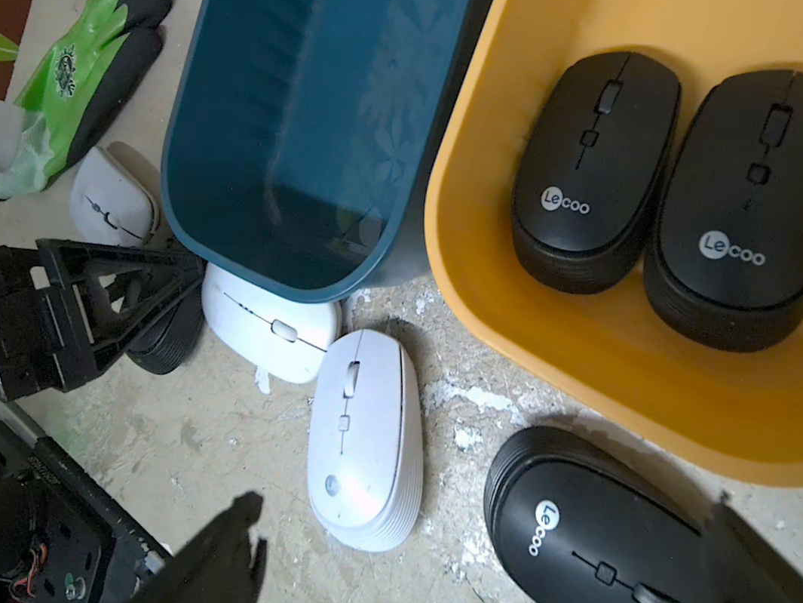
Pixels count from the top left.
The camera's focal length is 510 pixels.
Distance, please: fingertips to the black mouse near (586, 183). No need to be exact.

Around 138 millimetres to the black mouse near (586, 183).

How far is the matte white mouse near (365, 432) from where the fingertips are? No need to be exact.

About 157 millimetres from the matte white mouse near (365, 432).

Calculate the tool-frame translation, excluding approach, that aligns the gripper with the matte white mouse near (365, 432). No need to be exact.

To line the gripper up with the matte white mouse near (365, 432) in its own frame, it should move 51 millimetres left and 93 millimetres down.

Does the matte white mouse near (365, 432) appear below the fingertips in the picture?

No.

